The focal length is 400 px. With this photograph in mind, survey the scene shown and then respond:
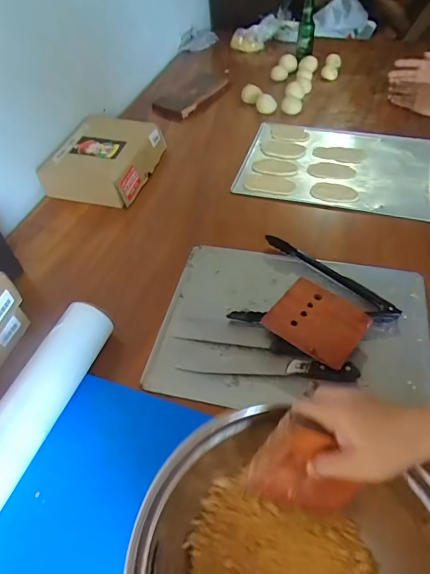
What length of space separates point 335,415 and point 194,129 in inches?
37.70

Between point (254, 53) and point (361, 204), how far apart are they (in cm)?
90.3

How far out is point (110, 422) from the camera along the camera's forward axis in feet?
2.014

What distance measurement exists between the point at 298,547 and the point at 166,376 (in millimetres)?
302

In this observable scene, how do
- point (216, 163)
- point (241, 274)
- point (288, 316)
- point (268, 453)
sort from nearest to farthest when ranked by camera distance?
point (268, 453) < point (288, 316) < point (241, 274) < point (216, 163)

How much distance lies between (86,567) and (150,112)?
1164 millimetres

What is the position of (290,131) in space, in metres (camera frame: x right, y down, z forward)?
(0.218, -0.446, 1.140)

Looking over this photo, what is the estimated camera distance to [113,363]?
743 millimetres

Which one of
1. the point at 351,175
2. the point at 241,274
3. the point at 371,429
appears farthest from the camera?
the point at 351,175

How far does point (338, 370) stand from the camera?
621 millimetres

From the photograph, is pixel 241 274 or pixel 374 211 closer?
pixel 241 274

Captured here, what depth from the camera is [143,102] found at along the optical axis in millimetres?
1221

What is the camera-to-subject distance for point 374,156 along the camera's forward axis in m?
1.022

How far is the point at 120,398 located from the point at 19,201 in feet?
6.411

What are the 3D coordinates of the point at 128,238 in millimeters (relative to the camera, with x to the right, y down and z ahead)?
(-193, -109, 885)

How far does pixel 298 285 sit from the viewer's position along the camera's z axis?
0.697 metres

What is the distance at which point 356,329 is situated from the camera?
65.0cm

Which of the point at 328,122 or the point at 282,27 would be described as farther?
the point at 282,27

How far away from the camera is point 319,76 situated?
1.356 meters

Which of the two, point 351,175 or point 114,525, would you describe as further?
point 351,175

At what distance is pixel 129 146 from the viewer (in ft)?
3.196

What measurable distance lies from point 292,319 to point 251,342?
81 mm

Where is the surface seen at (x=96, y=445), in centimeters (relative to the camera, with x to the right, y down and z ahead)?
(-17.9, 24.0, 59.8)
